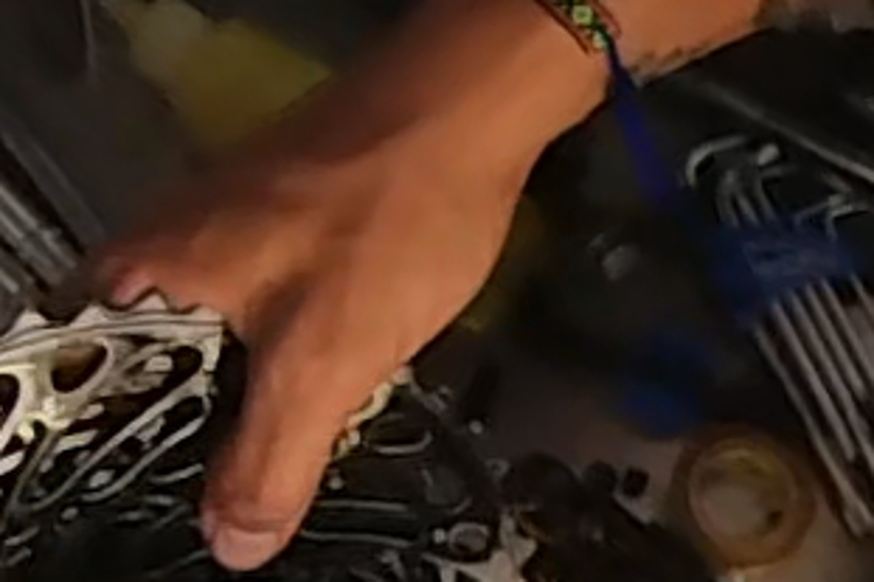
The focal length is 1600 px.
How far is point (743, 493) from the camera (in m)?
0.458
